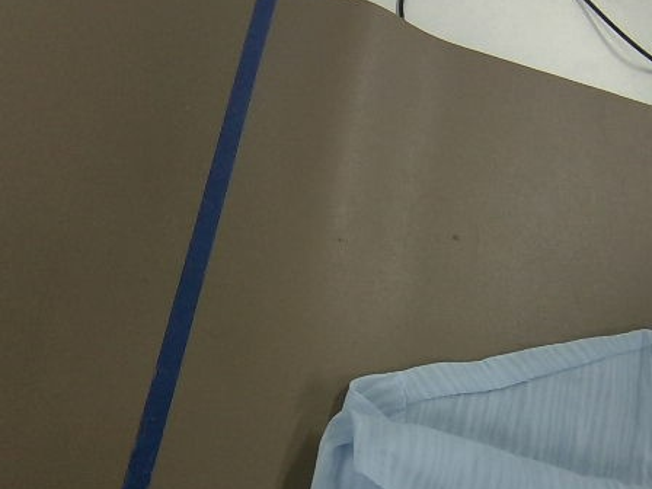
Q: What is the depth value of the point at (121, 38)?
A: roughly 34.4 cm
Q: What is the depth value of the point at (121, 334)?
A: roughly 29.1 cm
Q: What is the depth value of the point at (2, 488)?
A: roughly 26.1 cm
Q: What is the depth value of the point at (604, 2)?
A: roughly 56.4 cm
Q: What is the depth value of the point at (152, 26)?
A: roughly 34.9 cm
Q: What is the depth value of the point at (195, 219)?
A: roughly 31.6 cm
